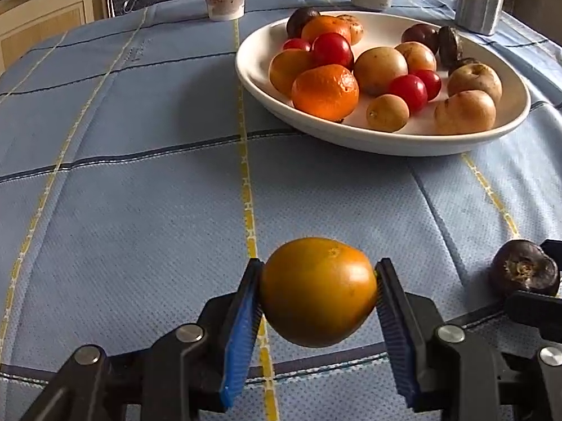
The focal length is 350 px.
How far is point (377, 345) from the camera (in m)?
0.14
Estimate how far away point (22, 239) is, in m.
0.17
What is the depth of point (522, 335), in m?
0.14
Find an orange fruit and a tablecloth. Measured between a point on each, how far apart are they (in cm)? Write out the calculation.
Orange fruit: pixel (319, 291), depth: about 9.4 cm
Tablecloth: pixel (99, 179), depth: about 20.9 cm
Difference across the image: about 15.8 cm
Depth difference = 20.9 - 9.4 = 11.5 cm
Distance = sqrt(difference across the image^2 + depth difference^2) = sqrt(15.8^2 + 11.5^2) = 19.5 cm
